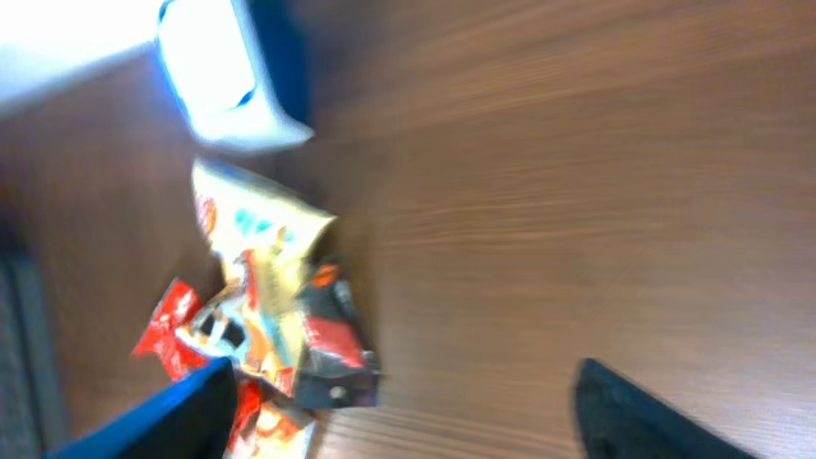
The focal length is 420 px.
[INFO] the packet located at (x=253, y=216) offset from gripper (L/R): 12.5cm to the left
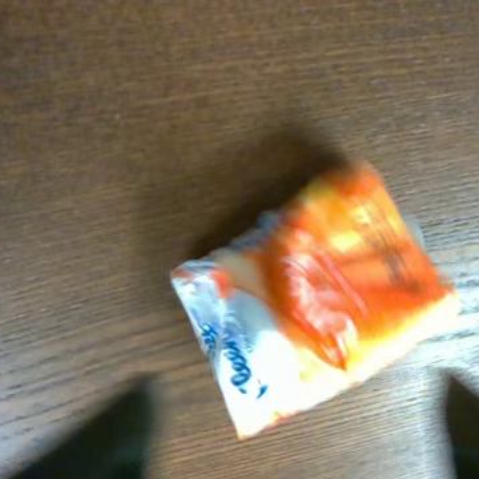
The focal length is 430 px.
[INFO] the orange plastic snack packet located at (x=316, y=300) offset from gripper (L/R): 0.5cm to the right
